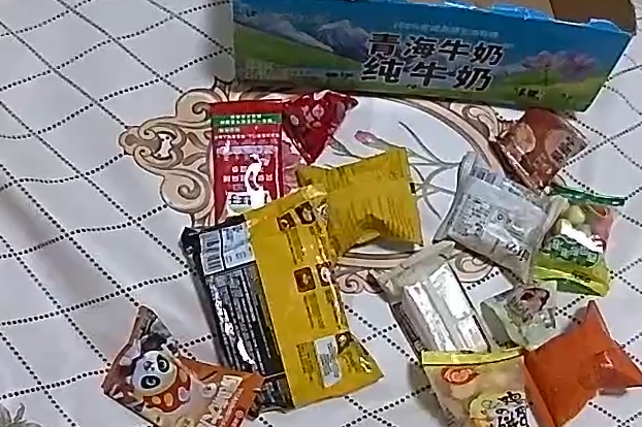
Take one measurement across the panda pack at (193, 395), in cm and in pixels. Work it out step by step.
Physical size ≈ 9.7 cm
Endpoints: (120, 353), (241, 423)
Size in pixels = sqrt((241 - 120)^2 + (423 - 353)^2) = 140 px
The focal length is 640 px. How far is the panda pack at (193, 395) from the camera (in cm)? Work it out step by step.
Depth = focal length * physical size / size in pixels = 640 * 9.7 / 140 = 44.3 cm
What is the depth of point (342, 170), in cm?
46.5
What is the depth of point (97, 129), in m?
0.467
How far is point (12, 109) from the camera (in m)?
0.465
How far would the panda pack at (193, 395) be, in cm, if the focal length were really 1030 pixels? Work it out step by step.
Depth = focal length * physical size / size in pixels = 1030 * 9.7 / 140 = 71.4 cm
